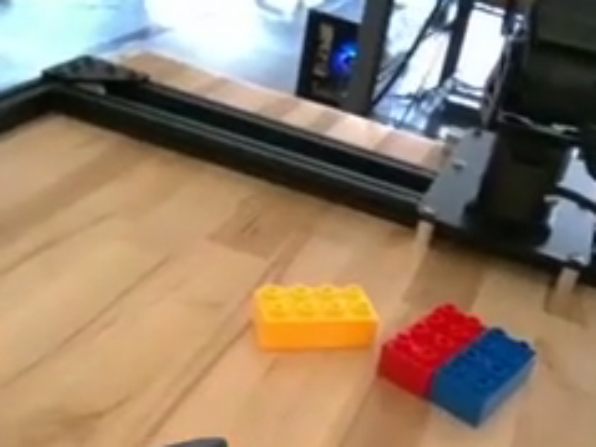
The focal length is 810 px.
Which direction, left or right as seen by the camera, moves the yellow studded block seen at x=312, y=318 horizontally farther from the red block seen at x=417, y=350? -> Left
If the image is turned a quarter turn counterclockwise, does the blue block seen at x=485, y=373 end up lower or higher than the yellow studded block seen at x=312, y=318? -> Higher
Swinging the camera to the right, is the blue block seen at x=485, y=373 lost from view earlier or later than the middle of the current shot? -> Later
